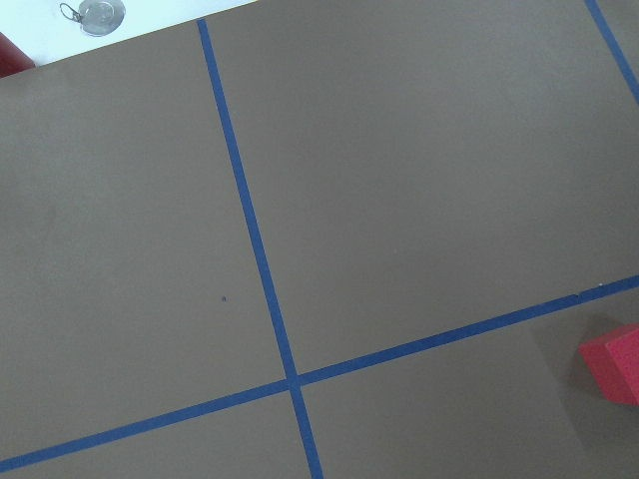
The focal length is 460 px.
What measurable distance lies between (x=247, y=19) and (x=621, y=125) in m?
0.398

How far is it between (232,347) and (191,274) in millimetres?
81

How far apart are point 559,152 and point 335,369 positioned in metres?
0.298

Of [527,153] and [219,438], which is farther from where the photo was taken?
[527,153]

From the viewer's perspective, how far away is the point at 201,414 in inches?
16.41

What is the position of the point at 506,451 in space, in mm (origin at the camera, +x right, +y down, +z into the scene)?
(159, 179, 394)

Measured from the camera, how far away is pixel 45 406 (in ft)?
1.402

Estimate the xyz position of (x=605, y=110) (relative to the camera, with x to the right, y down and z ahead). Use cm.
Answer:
(28.1, -12.9, 45.3)

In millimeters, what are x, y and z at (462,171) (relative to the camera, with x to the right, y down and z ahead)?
(139, -68, 450)

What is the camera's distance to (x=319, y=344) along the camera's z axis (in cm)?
42.4

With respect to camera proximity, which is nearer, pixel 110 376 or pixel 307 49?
pixel 110 376

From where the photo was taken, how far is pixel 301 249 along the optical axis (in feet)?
1.457

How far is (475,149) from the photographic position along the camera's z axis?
45.4 centimetres

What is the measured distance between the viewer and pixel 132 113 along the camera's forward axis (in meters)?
0.489

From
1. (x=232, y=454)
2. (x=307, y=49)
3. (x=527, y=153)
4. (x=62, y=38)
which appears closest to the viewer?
(x=232, y=454)

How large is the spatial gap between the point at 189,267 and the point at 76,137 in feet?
0.630

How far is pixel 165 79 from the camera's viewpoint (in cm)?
49.5

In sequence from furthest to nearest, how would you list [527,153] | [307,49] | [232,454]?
[307,49] > [527,153] > [232,454]

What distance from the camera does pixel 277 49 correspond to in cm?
49.4

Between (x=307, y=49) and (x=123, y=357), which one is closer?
(x=123, y=357)

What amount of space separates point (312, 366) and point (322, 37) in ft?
1.112

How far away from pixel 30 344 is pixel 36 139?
0.703 feet

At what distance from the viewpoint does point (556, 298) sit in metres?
0.418
